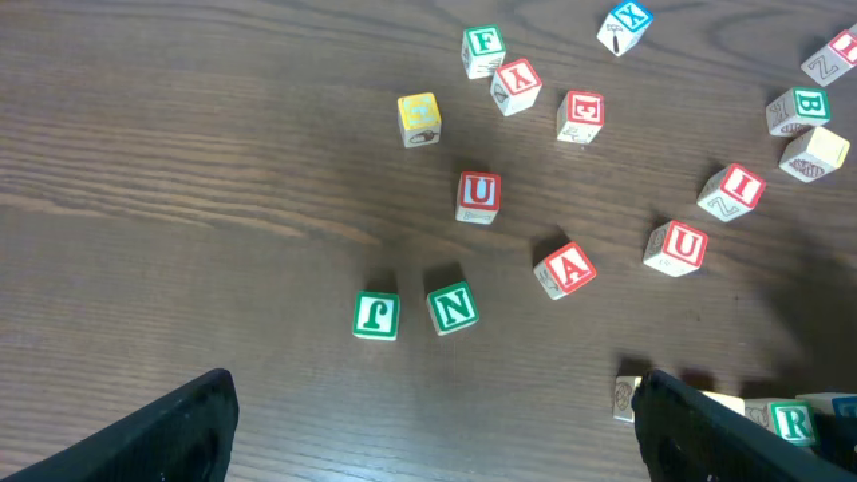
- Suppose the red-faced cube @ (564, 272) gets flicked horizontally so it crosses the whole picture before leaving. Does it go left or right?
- left
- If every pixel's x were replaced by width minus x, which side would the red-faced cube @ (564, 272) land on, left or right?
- left
